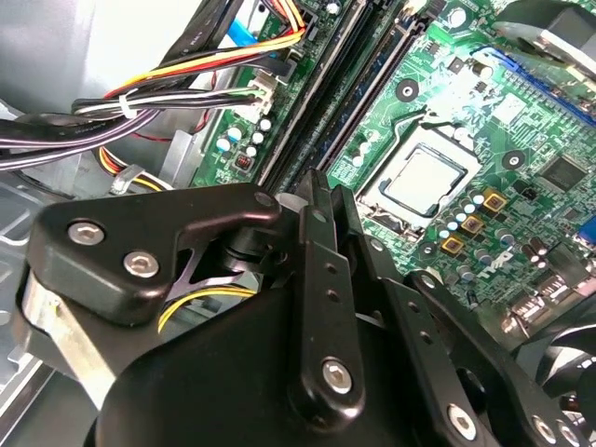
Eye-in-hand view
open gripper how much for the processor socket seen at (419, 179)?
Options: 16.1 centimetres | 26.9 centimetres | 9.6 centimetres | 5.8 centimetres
5.8 centimetres
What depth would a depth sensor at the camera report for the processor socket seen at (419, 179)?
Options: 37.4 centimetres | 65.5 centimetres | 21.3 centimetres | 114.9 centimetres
21.3 centimetres
